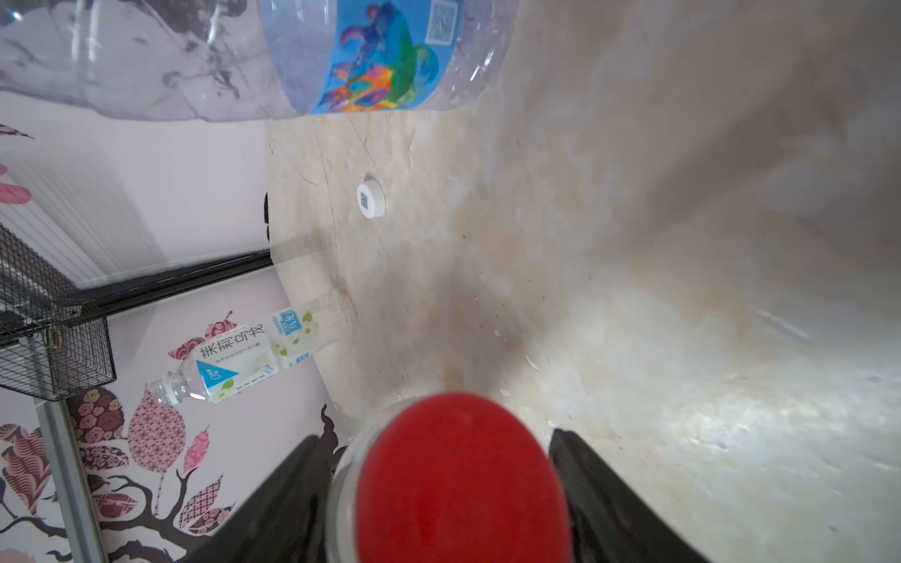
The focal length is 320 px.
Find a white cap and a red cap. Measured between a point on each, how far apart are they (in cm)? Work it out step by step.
White cap: at (370, 198), depth ≈ 26.2 cm
Red cap: at (458, 491), depth ≈ 5.8 cm
Gap across the image ≈ 11.2 cm
Depth gap = 26.2 − 5.8 = 20.4 cm
Straight-line distance = √(gap across the image² + depth gap²) = √(11.2² + 20.4²) = 23.3 cm
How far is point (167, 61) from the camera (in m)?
0.080
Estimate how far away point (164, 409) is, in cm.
67.1
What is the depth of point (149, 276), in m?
0.742
